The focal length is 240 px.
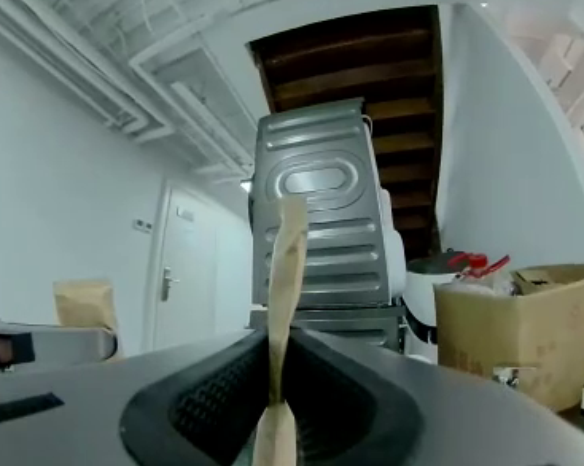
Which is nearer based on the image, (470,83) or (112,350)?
(112,350)

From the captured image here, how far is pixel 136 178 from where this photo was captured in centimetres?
190.6

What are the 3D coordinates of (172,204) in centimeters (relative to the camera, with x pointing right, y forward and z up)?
(-124.9, 233.7, 28.4)

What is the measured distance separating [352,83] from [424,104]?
57.5cm

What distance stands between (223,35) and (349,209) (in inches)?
51.00

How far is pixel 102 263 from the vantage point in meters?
1.58

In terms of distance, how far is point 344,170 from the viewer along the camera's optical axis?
864 mm

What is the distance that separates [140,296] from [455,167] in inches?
112.68

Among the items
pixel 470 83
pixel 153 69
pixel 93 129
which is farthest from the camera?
pixel 93 129

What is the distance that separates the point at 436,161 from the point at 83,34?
289.3 centimetres

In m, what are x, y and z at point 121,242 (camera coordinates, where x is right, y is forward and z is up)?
(-1.418, 1.758, -0.106)

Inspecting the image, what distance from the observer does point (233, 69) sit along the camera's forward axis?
4.565 ft

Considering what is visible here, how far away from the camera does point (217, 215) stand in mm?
3107

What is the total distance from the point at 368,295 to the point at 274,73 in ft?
5.17

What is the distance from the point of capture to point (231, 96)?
1.88 metres

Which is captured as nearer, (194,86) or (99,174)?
(99,174)

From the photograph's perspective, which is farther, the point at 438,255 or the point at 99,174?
the point at 99,174

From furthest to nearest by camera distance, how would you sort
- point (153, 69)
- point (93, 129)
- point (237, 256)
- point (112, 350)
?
point (237, 256)
point (93, 129)
point (153, 69)
point (112, 350)

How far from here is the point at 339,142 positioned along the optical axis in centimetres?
89.6

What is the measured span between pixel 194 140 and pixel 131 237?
42.79 inches

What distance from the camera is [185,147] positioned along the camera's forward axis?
2354 millimetres

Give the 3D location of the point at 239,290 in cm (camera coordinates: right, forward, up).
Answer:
(-77.6, 352.5, -86.3)

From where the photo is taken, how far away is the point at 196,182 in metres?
2.72
